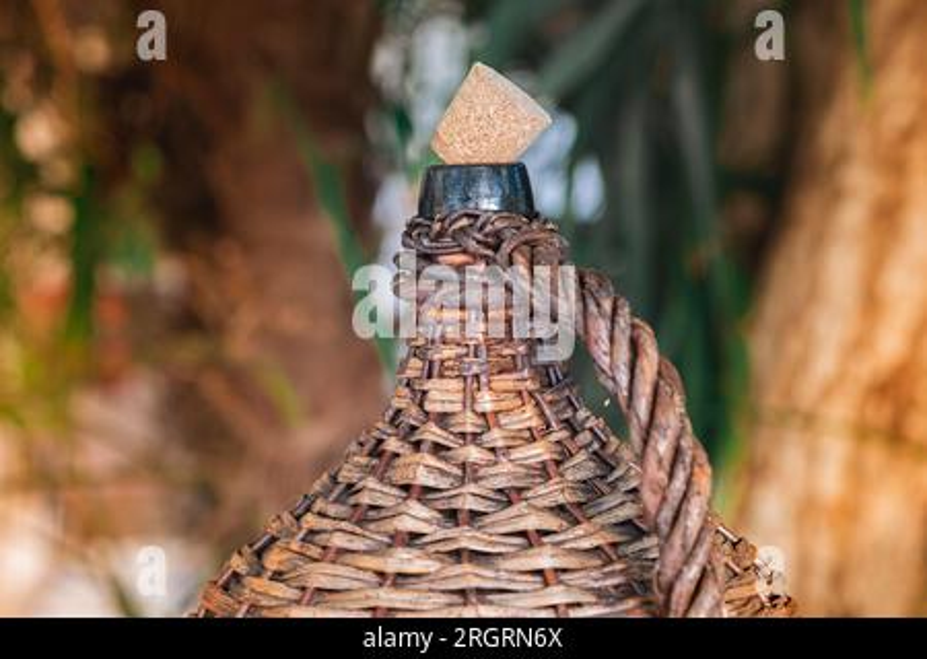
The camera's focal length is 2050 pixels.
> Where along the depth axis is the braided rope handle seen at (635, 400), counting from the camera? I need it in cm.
71.0 centimeters.
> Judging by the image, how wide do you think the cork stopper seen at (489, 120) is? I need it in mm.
37 millimeters.
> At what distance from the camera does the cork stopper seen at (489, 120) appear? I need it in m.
0.763 meters.
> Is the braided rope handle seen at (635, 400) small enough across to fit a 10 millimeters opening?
No.
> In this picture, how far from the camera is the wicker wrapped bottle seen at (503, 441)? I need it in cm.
73.2 centimeters.
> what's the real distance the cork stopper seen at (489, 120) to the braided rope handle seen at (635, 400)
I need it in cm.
12.5 centimeters.
